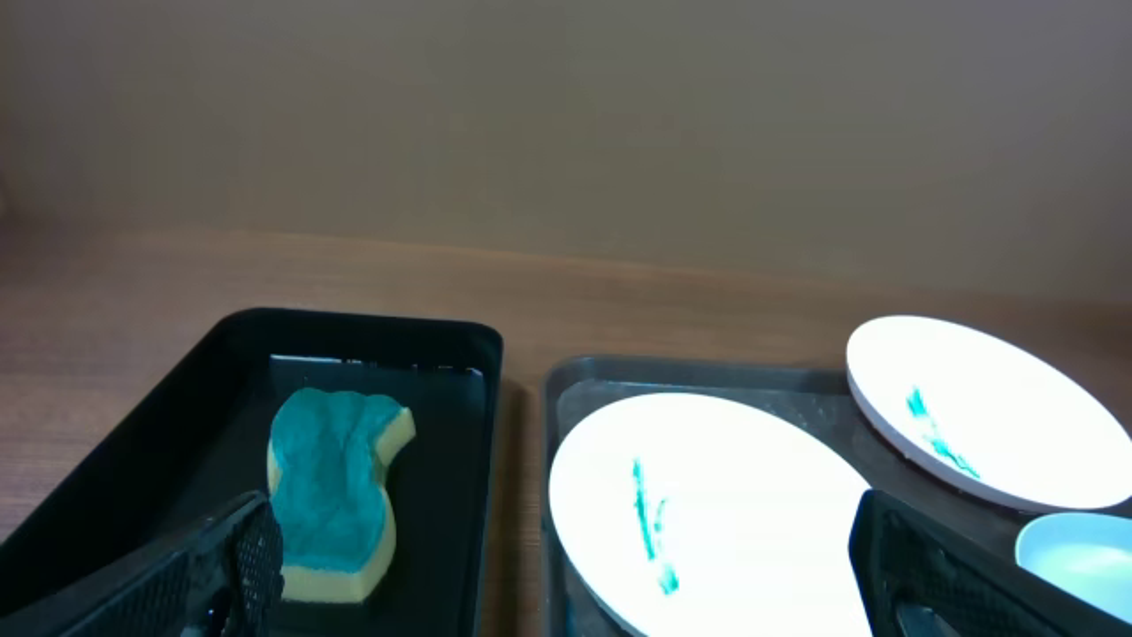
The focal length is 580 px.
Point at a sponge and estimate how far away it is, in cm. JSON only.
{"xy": [344, 430], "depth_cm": 30.8}
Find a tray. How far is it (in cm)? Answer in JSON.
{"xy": [179, 459], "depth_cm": 31.8}
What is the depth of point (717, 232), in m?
0.62
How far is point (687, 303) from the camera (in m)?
0.56
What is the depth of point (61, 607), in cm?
6.0
